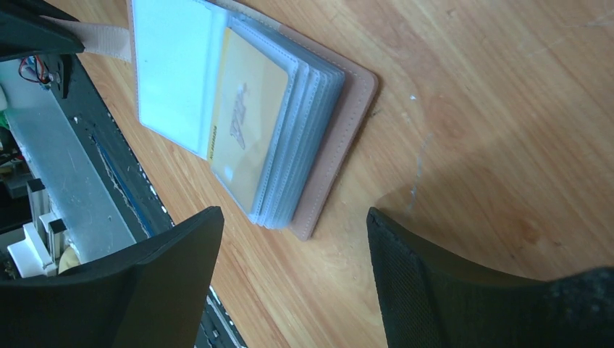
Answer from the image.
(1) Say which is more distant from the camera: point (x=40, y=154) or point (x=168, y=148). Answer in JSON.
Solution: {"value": "point (x=40, y=154)"}
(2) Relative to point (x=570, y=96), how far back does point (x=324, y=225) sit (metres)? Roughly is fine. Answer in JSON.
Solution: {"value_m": 0.08}
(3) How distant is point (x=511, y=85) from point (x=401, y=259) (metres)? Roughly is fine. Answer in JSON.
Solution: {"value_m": 0.07}
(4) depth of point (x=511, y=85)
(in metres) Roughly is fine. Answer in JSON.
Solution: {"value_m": 0.10}
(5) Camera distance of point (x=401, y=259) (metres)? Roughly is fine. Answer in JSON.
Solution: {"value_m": 0.09}
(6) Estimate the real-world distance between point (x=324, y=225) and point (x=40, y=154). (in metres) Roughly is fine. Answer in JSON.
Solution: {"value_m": 0.70}
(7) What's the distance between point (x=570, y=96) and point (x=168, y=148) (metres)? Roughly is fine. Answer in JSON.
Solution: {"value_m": 0.26}
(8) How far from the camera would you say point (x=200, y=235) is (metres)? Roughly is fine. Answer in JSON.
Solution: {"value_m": 0.12}
